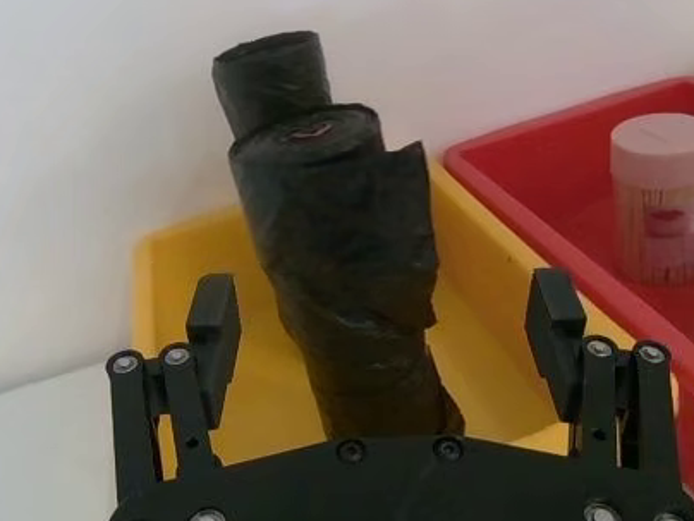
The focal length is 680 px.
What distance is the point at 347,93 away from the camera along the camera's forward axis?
1.340 ft

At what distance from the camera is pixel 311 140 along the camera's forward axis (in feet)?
0.710

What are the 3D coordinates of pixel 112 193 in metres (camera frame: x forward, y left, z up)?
(0.414, 0.143, 0.041)

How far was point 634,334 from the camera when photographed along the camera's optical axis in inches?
10.14

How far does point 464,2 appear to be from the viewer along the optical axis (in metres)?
0.396

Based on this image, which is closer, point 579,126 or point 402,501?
point 402,501

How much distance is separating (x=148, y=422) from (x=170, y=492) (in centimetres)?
3.4

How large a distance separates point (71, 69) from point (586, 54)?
1.038 ft

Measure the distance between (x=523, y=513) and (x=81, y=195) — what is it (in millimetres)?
367

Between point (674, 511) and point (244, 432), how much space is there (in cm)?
27.3

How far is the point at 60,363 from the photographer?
0.462 m

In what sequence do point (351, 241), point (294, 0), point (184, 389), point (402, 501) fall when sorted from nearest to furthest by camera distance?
point (402, 501) < point (184, 389) < point (351, 241) < point (294, 0)

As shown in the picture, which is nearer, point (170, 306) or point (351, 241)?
point (351, 241)

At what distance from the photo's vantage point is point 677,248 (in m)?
0.370

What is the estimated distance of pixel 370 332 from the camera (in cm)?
23.4

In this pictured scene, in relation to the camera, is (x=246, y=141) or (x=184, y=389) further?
(x=246, y=141)

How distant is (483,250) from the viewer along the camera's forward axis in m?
0.351

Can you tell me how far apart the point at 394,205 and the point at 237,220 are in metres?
0.232

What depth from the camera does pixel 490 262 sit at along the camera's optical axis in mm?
348

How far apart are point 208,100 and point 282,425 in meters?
0.192

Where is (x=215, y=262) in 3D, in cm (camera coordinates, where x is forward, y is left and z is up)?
(43.4, 8.4, -0.1)

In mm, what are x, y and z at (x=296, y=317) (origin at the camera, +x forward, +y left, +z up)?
(245, 18, -20)

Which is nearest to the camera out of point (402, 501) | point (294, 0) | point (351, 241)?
point (402, 501)
